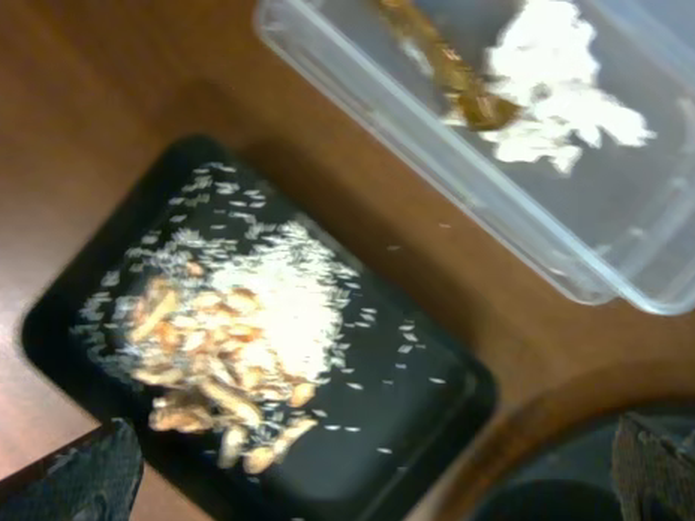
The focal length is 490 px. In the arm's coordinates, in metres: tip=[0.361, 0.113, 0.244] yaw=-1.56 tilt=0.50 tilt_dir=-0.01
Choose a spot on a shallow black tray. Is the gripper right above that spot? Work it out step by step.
Shallow black tray: pixel (343, 488)
Where the gripper would land: (375, 333)
Error right in the picture ≈ -0.021 m
Error up in the picture ≈ -0.111 m
Picture right, in the arm's axes = (cos(yaw), sin(yaw)) = (cos(-1.56), sin(-1.56)) = (0.011, -1.000)
Picture up, in the arm's axes = (-sin(yaw), cos(yaw)) = (1.000, 0.011)
Move = error right × picture right + error up × picture up = -0.021 × (0.011, -1.000) + (-0.111) × (1.000, 0.011) = (-0.111, 0.020) m
Goal = tip + move = (0.361, 0.113) + (-0.111, 0.020) = (0.250, 0.133) m
Length of the move = √((-0.111)² + 0.020²) = 0.113 m
Lined up (within 0.02 m)? 0.113 ≥ 0.02, so no
